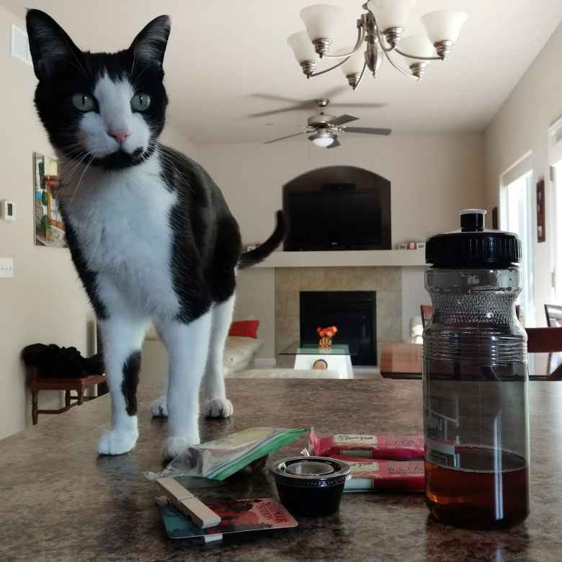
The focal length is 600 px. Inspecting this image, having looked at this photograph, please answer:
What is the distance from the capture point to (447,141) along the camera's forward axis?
640 centimetres

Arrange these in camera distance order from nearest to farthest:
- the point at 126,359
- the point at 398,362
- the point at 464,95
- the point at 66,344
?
the point at 126,359 → the point at 398,362 → the point at 66,344 → the point at 464,95

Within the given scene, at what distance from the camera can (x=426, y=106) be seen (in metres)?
5.32

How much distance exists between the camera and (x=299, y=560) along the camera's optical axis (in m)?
0.41

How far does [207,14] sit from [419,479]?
3.29m

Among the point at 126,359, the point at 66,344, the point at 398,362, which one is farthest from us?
the point at 66,344

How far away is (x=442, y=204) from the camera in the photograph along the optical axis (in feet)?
20.9

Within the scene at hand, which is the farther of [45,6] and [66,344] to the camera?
[66,344]

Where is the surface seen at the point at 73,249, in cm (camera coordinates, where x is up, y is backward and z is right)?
(4, -71, -25)

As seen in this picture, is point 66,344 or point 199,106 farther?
point 199,106

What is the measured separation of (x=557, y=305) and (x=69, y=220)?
3706 mm

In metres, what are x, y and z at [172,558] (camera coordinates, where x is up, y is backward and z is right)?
(-0.19, -0.41, -0.08)

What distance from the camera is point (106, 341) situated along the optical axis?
2.44ft

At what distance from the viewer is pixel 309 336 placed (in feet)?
21.7

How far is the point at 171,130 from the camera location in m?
5.79

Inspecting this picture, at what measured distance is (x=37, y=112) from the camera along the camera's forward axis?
2.24 ft

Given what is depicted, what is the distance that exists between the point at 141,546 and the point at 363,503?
7.5 inches

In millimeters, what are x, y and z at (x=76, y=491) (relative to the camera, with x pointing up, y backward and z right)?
(-197, -559, -192)

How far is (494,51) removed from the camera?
402 cm

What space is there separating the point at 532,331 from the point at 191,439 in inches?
38.4

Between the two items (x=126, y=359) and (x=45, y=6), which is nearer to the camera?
(x=126, y=359)

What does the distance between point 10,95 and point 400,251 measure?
411cm

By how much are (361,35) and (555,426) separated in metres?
2.36
